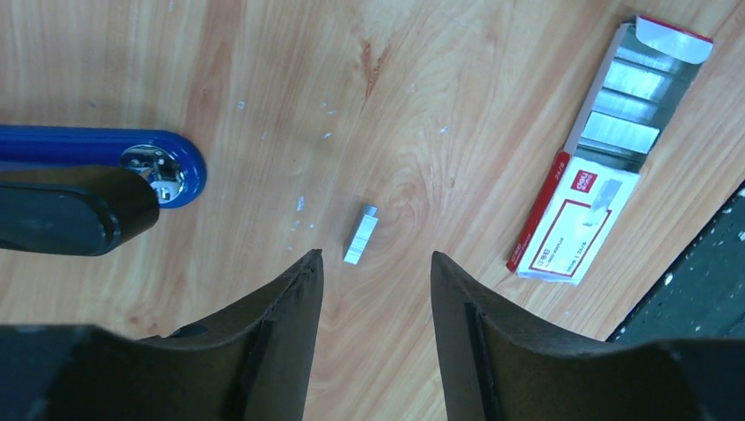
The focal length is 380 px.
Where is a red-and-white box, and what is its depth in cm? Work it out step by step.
Location: (658, 53)
Edge pixels: (531, 277), (672, 26)
Size in pixels = sqrt((672 - 531)^2 + (277 - 26)^2) = 288 px
True size: about 12.7 cm
Distance = focal length * true size / size in pixels = 380 * 12.7 / 288 = 16.8 cm
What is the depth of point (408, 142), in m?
0.180
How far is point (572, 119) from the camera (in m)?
0.179
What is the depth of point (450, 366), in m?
0.108
